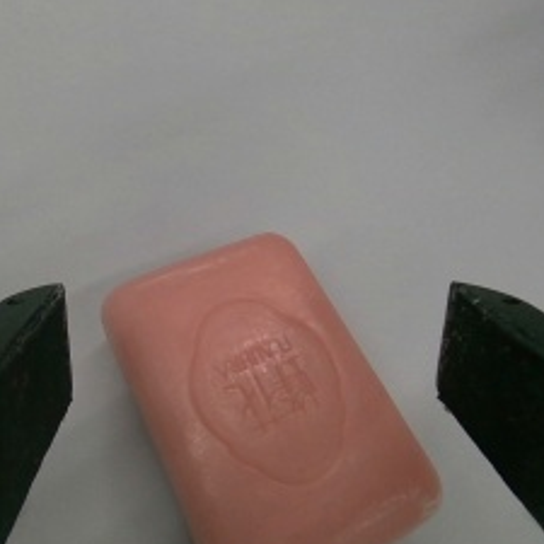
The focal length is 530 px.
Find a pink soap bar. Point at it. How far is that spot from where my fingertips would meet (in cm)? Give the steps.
Where the fingertips would meet: pixel (248, 315), depth: about 11.2 cm
Pink soap bar: pixel (298, 465), depth: about 10.8 cm
Ahead = object depth - fingertip depth = 10.8 - 11.2 = -0.4 cm
Right of the fingertips: about 1.0 cm
Down from the fingertips: about 3.1 cm
Straight-line distance = sqrt(ahead^2 + right^2 + down^2) = sqrt((-0.4)^2 + 1.0^2 + 3.1^2) = 3.3 cm
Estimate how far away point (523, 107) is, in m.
0.203
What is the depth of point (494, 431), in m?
0.083
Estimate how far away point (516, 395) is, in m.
0.078
